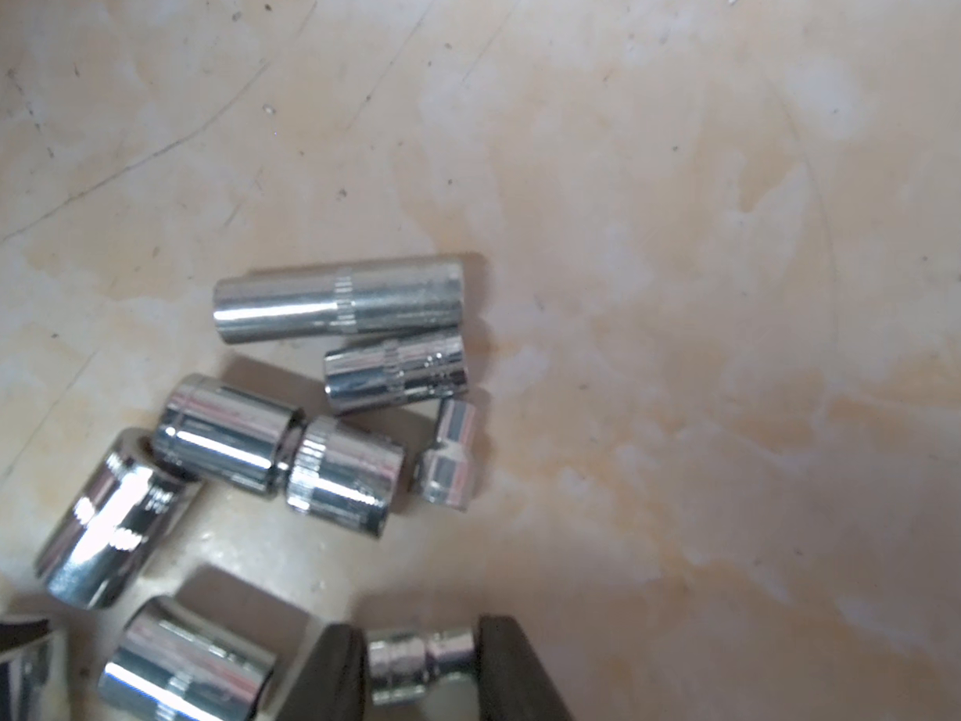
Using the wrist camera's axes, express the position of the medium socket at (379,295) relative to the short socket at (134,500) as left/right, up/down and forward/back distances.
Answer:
4.2 cm to the right, 3.4 cm up, 0.6 cm forward
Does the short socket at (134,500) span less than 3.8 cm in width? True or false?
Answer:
true
